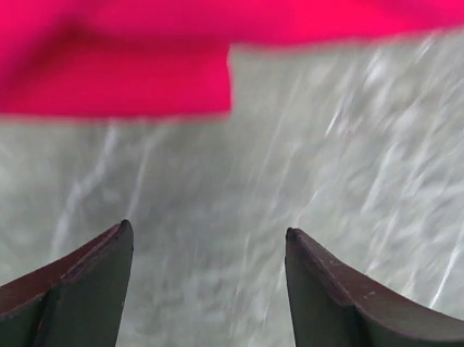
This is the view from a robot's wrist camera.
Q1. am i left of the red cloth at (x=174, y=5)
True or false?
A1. false

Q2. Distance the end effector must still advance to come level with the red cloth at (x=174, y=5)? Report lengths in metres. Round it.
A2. 0.09 m

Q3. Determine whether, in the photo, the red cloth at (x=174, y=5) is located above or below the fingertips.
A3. above

